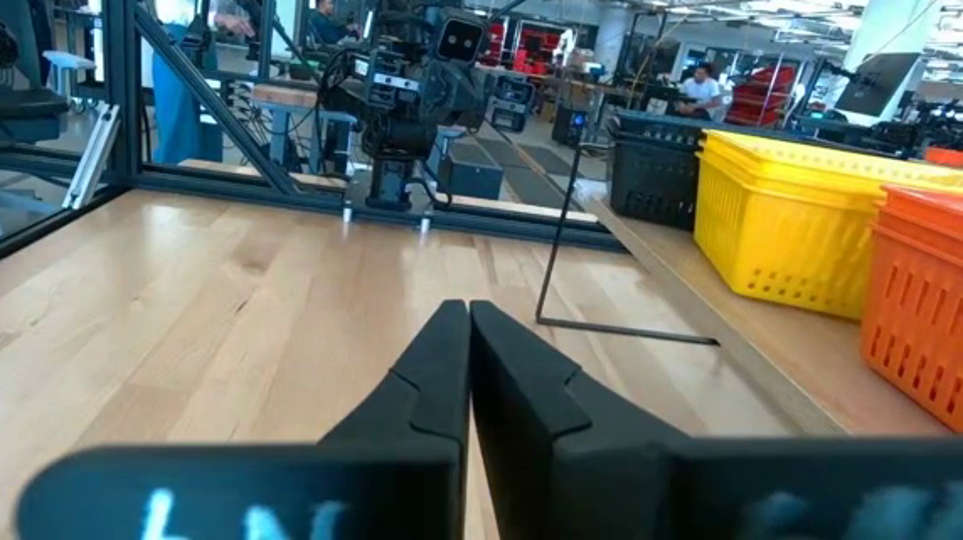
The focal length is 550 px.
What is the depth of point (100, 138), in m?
0.690
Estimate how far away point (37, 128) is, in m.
2.320
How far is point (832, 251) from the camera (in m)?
0.250
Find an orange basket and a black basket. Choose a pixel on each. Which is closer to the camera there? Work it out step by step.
Orange basket: pixel (913, 323), depth ≈ 19.9 cm
Black basket: pixel (654, 169), depth ≈ 37.1 cm
Compare the depths: 19.9 < 37.1
Answer: orange basket
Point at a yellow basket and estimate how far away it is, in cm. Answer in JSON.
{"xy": [788, 195], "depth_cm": 24.3}
